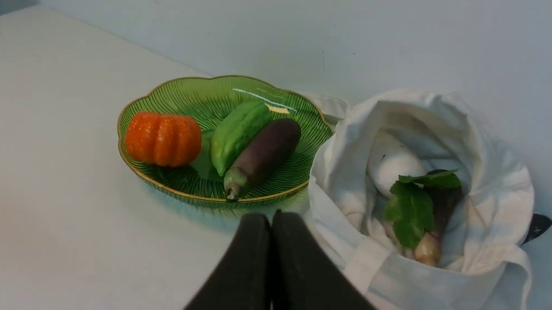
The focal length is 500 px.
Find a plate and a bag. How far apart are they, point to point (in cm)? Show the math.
Plate: at (201, 98), depth: about 58.2 cm
Bag: at (429, 120), depth: about 47.1 cm
Gap in the image plane: about 22.5 cm
Depth gap = 58.2 - 47.1 = 11.1 cm
Distance = sqrt(gap in the image plane^2 + depth gap^2) = sqrt(22.5^2 + 11.1^2) = 25.1 cm
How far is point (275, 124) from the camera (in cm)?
50.9
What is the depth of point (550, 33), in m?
0.446
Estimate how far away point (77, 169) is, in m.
0.501
